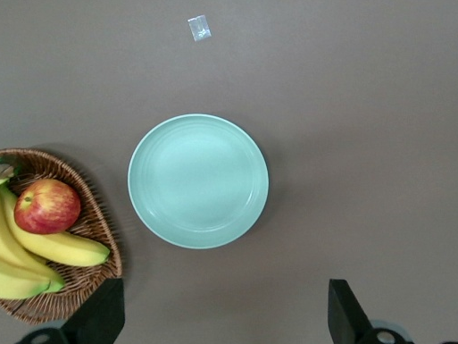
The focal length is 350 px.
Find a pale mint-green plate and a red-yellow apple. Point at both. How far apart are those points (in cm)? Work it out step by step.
Pale mint-green plate: at (198, 181), depth ≈ 51.2 cm
Red-yellow apple: at (47, 206), depth ≈ 43.7 cm
Difference in the image plane ≈ 18.4 cm
Depth difference = 51.2 - 43.7 = 7.5 cm
Distance = √(difference in the image plane² + depth difference²) = √(18.4² + 7.5²) = 19.9 cm
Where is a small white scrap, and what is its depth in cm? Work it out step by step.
Position in the image: (198, 28)
Edges: (196, 17), (203, 39)
Size in pixels = √((203 - 196)² + (39 - 17)²) = 23 px
Actual size ≈ 3.1 cm
Distance = focal length × actual size / size in pixels = 350 × 3.1 / 23 = 47.2 cm
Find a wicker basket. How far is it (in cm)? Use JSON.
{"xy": [95, 206], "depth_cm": 47.9}
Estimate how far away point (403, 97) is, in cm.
49.8
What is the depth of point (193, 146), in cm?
50.1
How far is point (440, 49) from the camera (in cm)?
48.6
